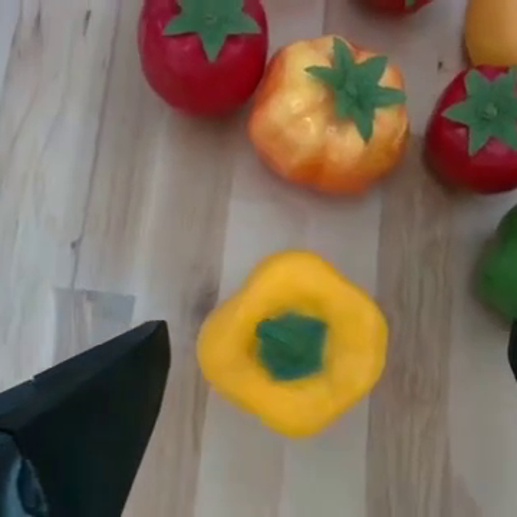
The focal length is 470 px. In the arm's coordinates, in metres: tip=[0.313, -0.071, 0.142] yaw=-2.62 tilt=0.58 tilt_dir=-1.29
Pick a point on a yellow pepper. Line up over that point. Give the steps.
Yellow pepper: at (292, 342)
Going straight down, the gripper lands at: (296, 351)
Offset right in the image ≈ -0.002 m
Offset up in the image ≈ 0.003 m
Image right, in the arm's axes = (cos(yaw), sin(yaw)) = (cos(-2.62), sin(-2.62)) = (-0.867, -0.498)
Image up, in the arm's axes = (-sin(yaw), cos(yaw)) = (0.498, -0.867)
Move = offset right × image right + offset up × image up = -0.002 × (-0.867, -0.498) + 0.003 × (0.498, -0.867) = (0.003, -0.002) m
New position = tip + move = (0.313, -0.071) + (0.003, -0.002) = (0.316, -0.073) m
Length of the move = √(0.003² + (-0.002)²) = 0.004 m
Lined up before the move (within 0.02 m)? 0.004 < 0.02, so yes
